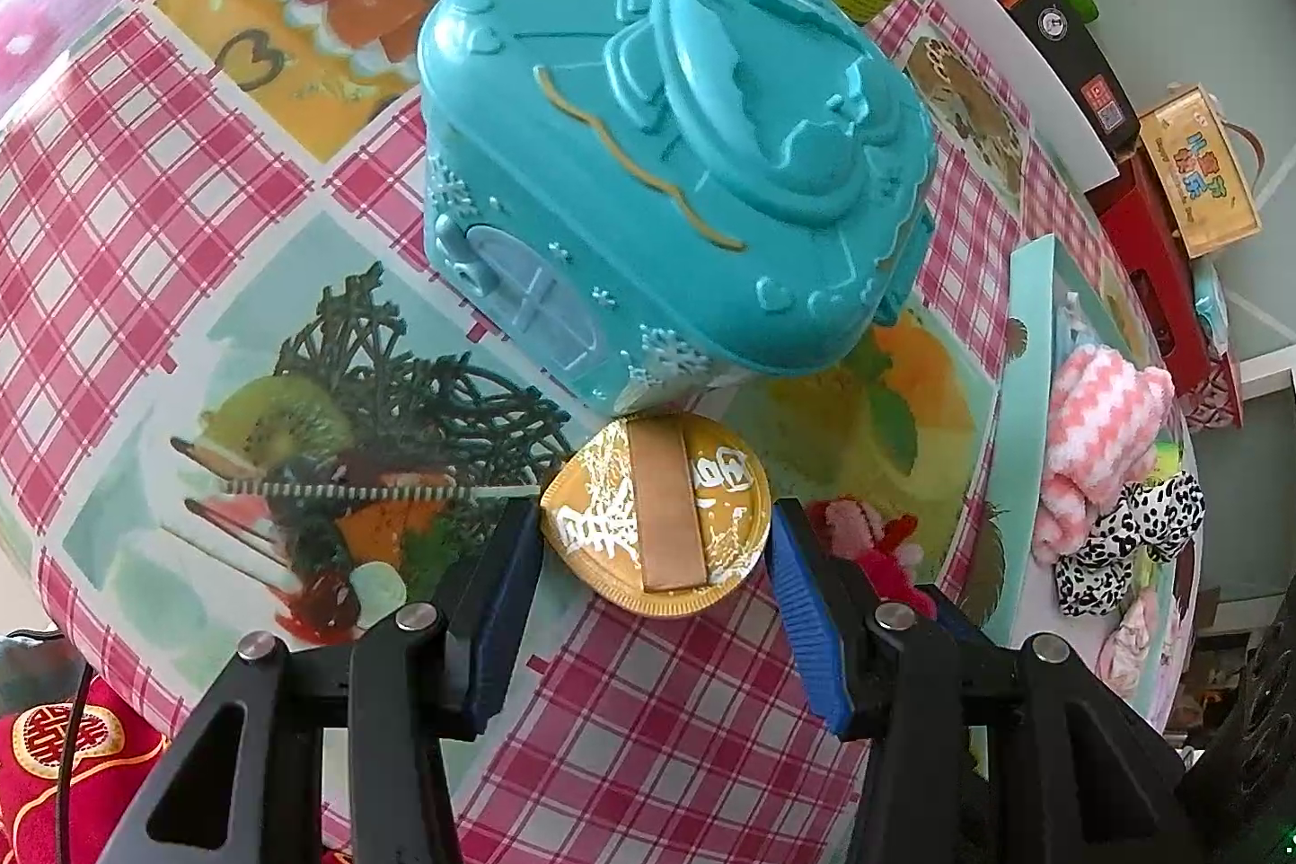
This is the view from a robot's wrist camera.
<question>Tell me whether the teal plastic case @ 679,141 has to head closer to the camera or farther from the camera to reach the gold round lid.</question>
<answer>farther</answer>
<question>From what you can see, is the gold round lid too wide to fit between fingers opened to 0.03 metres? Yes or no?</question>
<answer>yes</answer>
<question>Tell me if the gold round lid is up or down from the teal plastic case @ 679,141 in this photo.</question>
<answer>down</answer>
